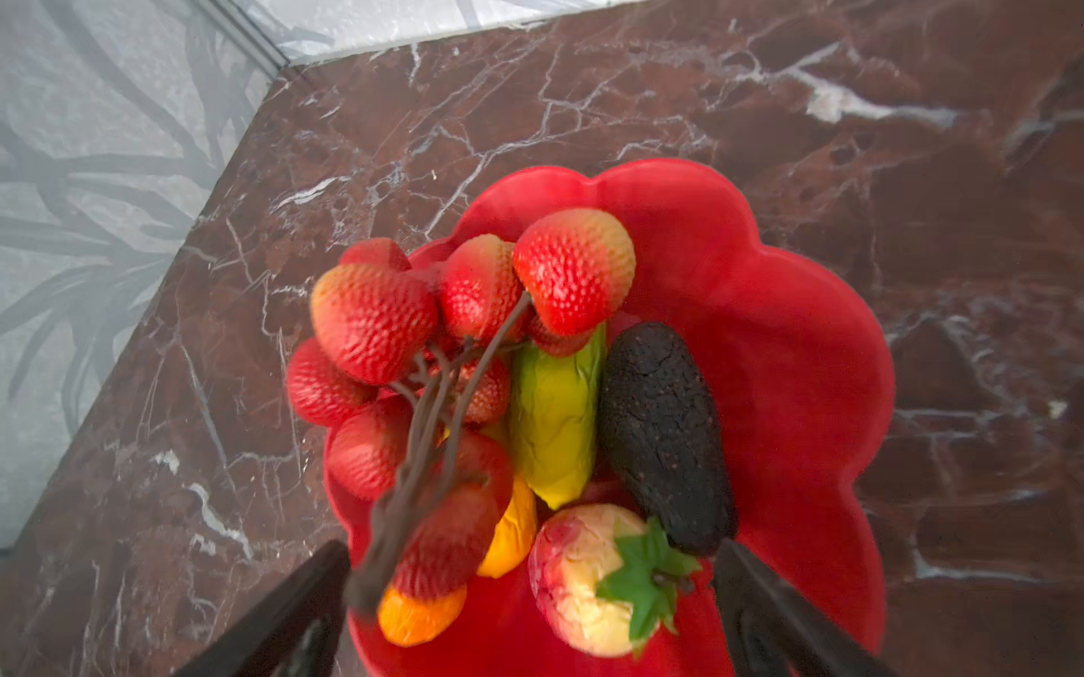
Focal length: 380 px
[request] How far should the jaws open to grab the dark avocado? Tell me briefly.
[reply] Just about 4.9 cm.
[request] The yellow fruit seen at (517, 527) and the bowl: which one is nearer to the camera? Tell me briefly.
[reply] Going with the bowl.
[request] Determine the distance from the bowl seen at (785, 337) to the dark avocado seen at (660, 433). Tell me briefly.
[reply] roughly 6.4 cm
